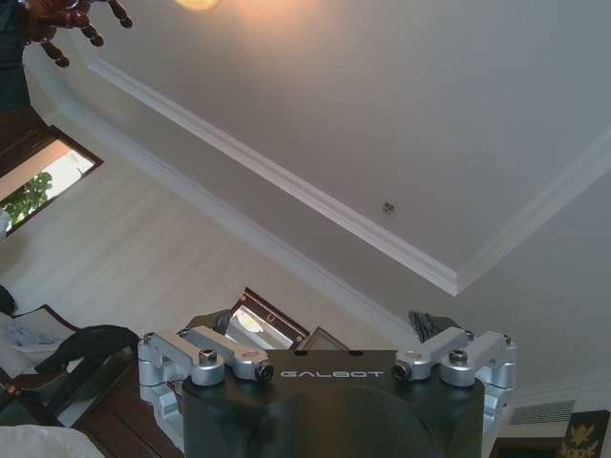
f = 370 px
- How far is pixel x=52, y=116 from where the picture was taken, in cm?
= 466.5
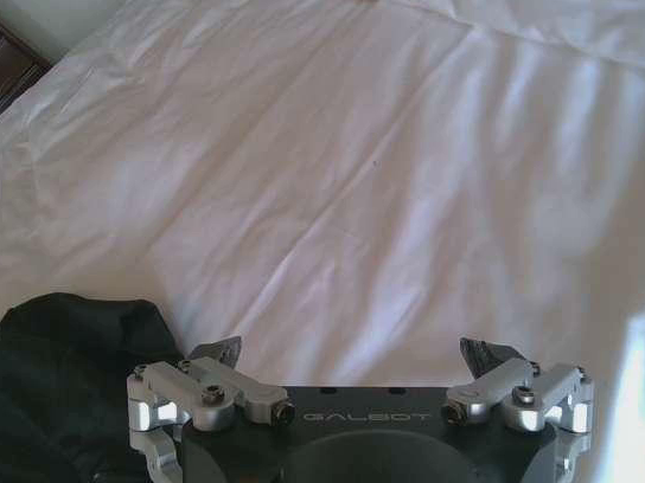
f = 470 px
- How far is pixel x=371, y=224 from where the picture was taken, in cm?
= 36.0
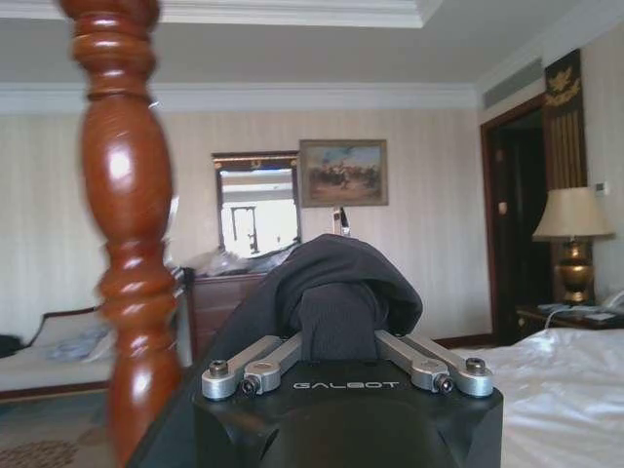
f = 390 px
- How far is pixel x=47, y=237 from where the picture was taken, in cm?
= 313.5
